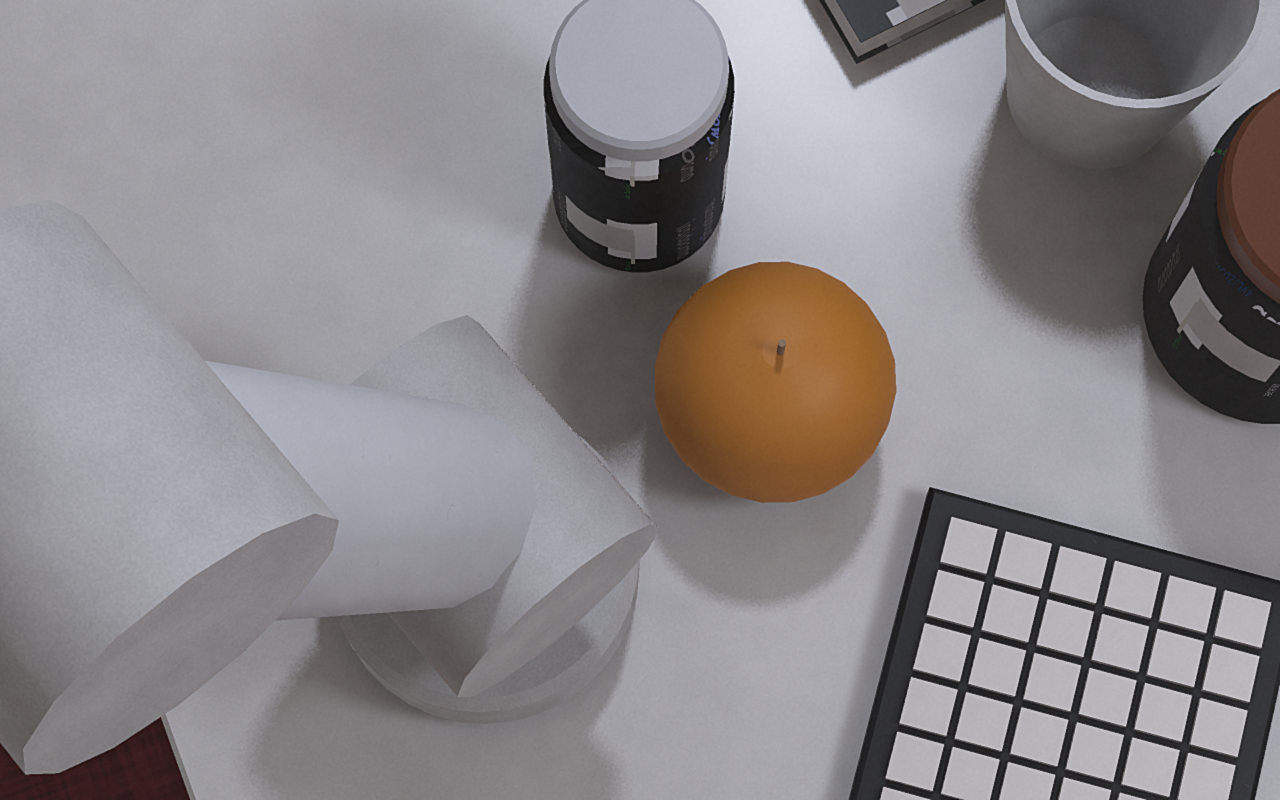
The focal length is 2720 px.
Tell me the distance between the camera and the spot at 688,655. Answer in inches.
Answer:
36.6 in
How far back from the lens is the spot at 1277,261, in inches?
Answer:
32.8 in
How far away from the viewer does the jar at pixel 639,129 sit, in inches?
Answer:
33.3 in
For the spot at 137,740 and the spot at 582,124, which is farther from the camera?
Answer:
The spot at 137,740
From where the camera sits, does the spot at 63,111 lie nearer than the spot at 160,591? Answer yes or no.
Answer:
No
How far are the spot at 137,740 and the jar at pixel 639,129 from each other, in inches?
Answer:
36.1 in
